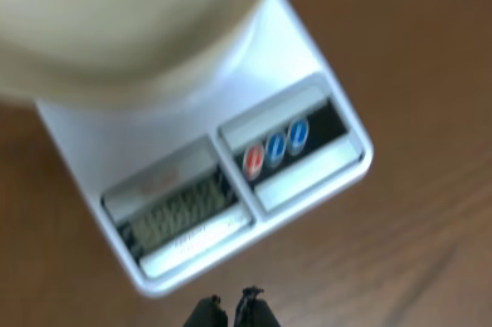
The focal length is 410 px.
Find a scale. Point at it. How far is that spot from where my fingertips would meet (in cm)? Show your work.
Where the fingertips would meet: pixel (230, 323), depth: about 9.5 cm
Scale: pixel (199, 172), depth: about 22.2 cm
Ahead = object depth - fingertip depth = 22.2 - 9.5 = 12.7 cm
Right of the fingertips: about -1.8 cm
Down from the fingertips: about -3.7 cm
Distance = sqrt(ahead^2 + right^2 + down^2) = sqrt(12.7^2 + (-1.8)^2 + (-3.7)^2) = 13.3 cm
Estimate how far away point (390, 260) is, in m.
0.236
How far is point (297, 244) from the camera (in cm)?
23.6
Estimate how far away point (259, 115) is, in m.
0.225
